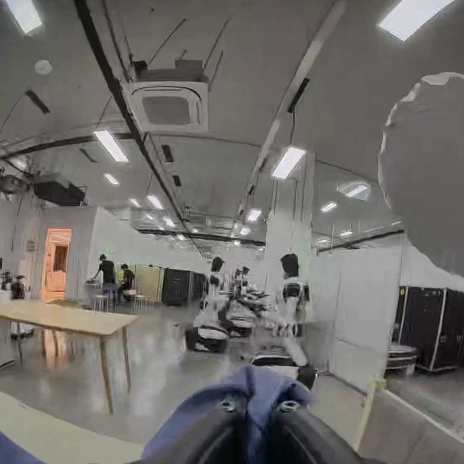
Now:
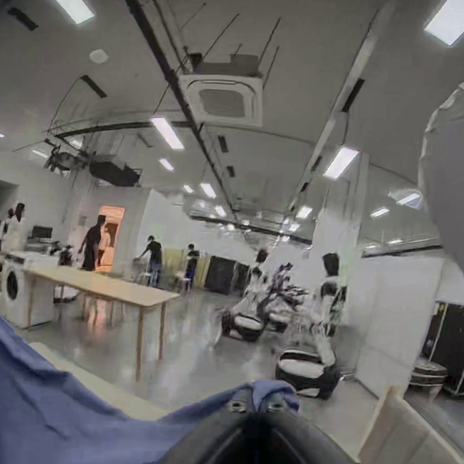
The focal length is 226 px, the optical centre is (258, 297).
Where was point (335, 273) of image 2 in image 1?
[295, 273]
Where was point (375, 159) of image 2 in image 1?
[321, 156]
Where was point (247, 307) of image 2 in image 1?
[209, 318]
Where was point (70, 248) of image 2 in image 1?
[21, 278]
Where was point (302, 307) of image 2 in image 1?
[266, 312]
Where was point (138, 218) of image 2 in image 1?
[87, 238]
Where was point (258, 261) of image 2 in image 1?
[214, 269]
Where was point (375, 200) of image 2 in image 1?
[323, 196]
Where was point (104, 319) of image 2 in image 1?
[66, 350]
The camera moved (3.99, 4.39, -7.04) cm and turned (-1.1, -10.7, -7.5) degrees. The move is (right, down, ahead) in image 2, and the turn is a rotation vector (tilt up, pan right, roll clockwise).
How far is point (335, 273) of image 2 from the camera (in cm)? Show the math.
In image 1: (295, 273)
Lens distortion: small
Corrected for the turn = (295, 273) rotated by (1.1, 10.7, 7.5) degrees = (344, 275)
Shift in x = 344 − 335 = 9 px, too small to triangulate
Estimated depth ≈ 233.3 cm
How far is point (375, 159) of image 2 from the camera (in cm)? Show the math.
In image 1: (321, 156)
Lens distortion: too large to triangulate
Estimated depth ≈ 511.8 cm
